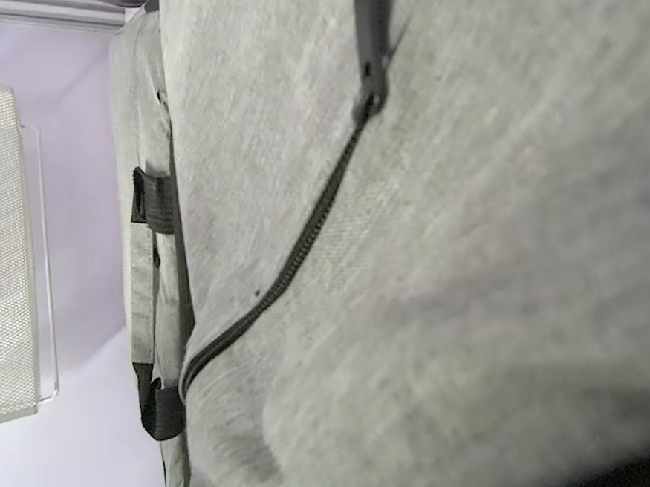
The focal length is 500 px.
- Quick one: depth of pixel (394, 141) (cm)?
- about 8.7 centimetres
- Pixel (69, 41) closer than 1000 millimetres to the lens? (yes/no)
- yes
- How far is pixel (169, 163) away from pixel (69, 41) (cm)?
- about 49.1 centimetres
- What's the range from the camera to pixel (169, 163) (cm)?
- about 33.5 centimetres
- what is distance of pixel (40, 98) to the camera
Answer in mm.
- about 681 millimetres
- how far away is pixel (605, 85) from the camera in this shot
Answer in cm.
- about 5.4 centimetres
